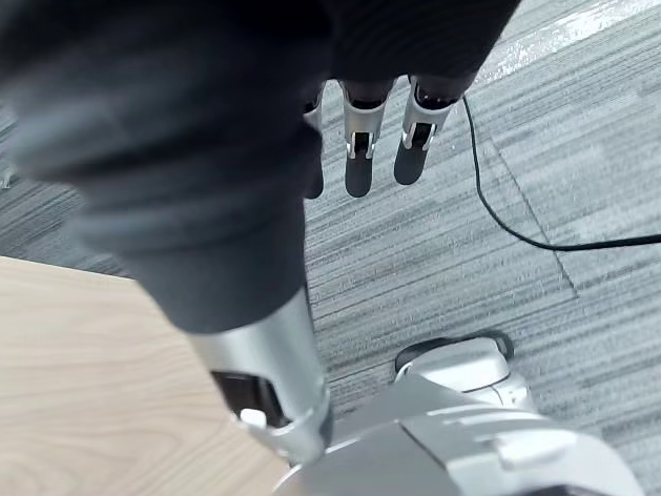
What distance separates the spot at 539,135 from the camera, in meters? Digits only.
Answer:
0.588
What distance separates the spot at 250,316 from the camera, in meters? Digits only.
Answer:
0.063
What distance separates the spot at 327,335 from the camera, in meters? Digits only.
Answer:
0.602
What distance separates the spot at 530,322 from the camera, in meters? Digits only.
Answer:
0.525
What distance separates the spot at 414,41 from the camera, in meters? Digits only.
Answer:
0.070
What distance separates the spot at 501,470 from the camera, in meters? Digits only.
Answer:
0.098
